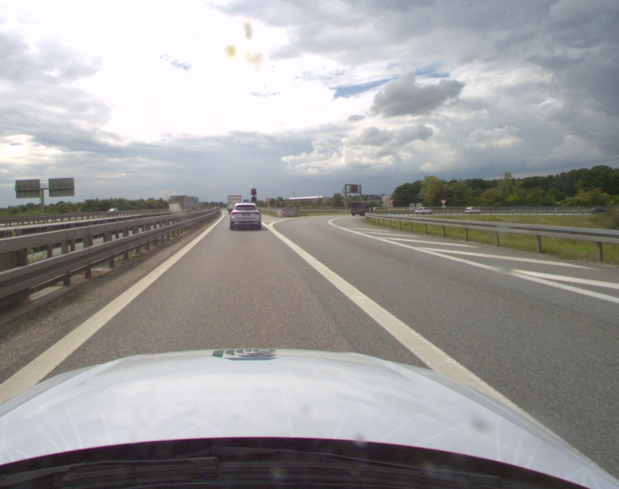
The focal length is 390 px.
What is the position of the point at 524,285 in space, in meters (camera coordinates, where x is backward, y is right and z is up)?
(-7.87, 3.72, -0.66)

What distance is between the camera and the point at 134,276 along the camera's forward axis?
8.20 meters

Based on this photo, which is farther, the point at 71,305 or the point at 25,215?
the point at 25,215

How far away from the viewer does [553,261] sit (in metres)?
10.7

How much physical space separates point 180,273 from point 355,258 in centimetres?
483

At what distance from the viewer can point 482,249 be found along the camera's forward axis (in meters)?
13.3

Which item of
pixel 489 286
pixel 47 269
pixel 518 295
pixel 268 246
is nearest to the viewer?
pixel 47 269

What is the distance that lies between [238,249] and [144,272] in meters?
4.46

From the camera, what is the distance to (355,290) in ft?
23.0

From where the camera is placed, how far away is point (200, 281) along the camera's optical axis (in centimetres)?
757

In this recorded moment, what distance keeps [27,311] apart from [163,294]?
2.02m

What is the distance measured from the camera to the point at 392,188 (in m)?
60.8

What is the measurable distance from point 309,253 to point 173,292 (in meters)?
5.83

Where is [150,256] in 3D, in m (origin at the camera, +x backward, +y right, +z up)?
(-11.55, -4.97, -0.40)

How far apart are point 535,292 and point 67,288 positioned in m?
8.10

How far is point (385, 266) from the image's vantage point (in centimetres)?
960

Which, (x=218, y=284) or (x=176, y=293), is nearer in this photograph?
(x=176, y=293)

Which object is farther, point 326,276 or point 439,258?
point 439,258

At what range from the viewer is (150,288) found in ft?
22.3

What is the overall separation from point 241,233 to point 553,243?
12.6 meters

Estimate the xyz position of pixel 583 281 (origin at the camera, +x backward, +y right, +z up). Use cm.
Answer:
(-821, 484, -61)

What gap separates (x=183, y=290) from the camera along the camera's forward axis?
6.74 m

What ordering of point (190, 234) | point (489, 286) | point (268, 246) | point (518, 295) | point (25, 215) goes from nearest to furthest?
point (518, 295) → point (489, 286) → point (268, 246) → point (190, 234) → point (25, 215)
